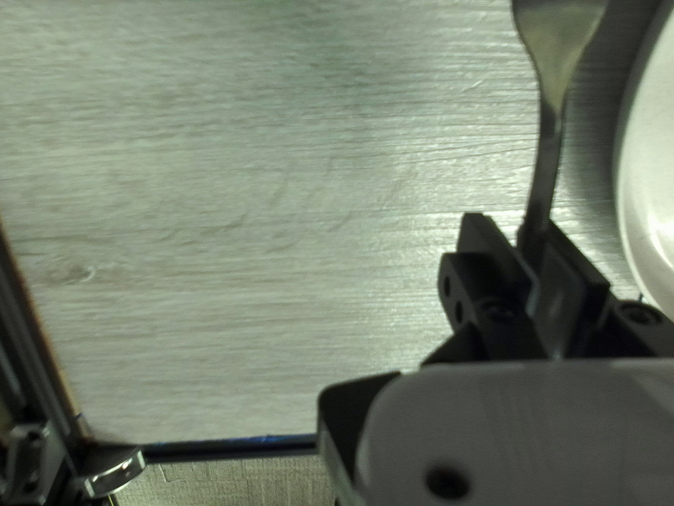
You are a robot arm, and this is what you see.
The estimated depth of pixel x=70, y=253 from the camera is 224 mm.
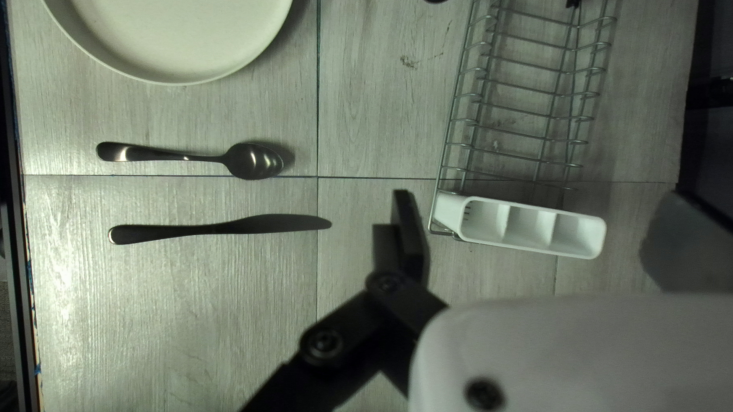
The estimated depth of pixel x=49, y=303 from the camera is 448 mm.
